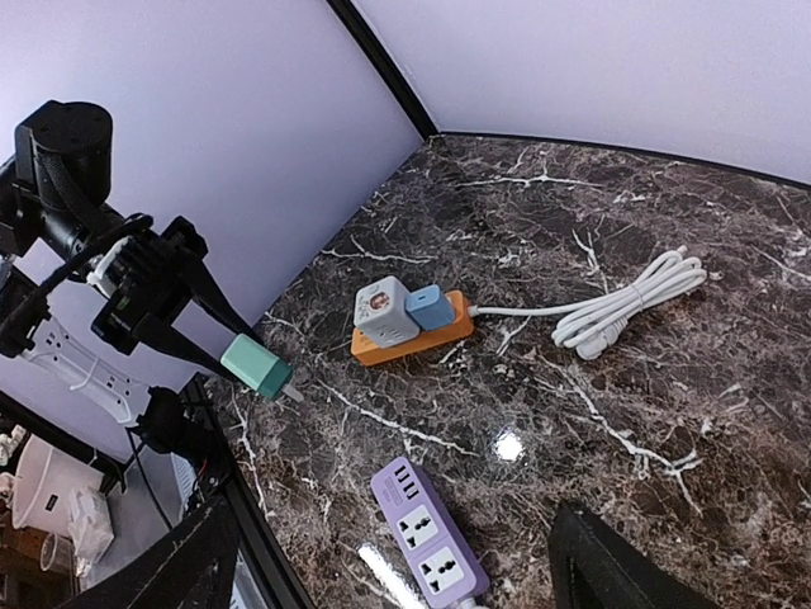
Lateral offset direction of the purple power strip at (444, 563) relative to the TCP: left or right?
right

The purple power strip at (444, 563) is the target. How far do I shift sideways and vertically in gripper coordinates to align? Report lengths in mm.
42 millimeters right; 252 millimeters down

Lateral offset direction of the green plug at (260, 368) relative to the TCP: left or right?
left

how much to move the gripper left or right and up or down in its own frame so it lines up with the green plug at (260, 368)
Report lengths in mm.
88 millimeters left; 67 millimeters down

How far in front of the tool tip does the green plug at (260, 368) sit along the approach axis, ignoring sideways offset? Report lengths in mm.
167 millimeters

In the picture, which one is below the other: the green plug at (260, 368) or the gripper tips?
the gripper tips

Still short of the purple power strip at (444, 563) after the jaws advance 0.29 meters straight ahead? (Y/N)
N

